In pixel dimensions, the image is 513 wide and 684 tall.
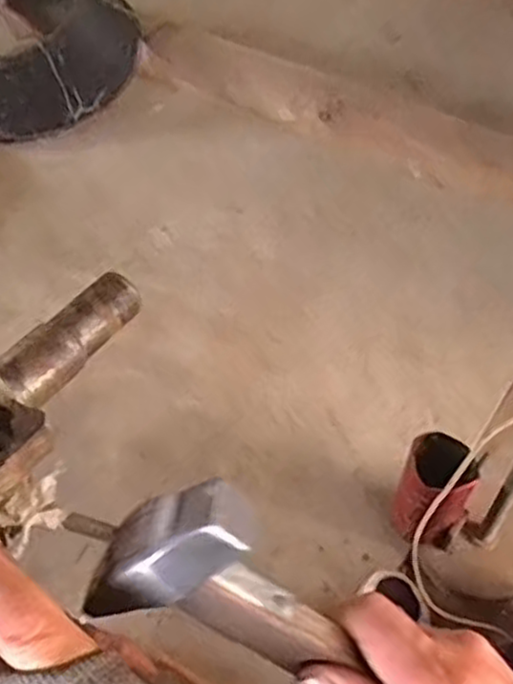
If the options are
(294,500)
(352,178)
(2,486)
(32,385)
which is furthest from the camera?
(352,178)

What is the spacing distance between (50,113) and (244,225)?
0.472 m

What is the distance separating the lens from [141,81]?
1.623m

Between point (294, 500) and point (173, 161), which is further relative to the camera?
point (173, 161)

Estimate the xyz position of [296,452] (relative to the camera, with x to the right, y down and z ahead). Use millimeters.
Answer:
(58, 159, 1092)

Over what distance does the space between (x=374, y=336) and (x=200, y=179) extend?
1.690ft

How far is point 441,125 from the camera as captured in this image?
1.414 meters

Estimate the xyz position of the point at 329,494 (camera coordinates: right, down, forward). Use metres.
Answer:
(0.103, 0.216, 1.064)

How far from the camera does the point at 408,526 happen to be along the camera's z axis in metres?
0.917

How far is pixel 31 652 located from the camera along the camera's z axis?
22.7 cm

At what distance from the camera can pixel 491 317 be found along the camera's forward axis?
1.261 metres

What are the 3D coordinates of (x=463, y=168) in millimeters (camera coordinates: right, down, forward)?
(376, -313, 1399)

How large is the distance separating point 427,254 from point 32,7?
0.994 metres

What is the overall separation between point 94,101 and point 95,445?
0.762 m

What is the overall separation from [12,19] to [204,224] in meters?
0.743

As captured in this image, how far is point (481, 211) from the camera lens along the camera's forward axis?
4.572ft

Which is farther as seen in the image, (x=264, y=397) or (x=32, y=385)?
(x=264, y=397)

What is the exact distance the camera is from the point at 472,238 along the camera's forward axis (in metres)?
1.391

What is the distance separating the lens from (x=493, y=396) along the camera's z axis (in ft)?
3.703

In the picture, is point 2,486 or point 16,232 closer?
point 2,486

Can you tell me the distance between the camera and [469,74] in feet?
5.662

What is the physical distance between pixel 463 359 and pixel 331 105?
0.607m

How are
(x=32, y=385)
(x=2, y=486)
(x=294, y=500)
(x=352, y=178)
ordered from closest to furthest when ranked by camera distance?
(x=2, y=486) < (x=32, y=385) < (x=294, y=500) < (x=352, y=178)
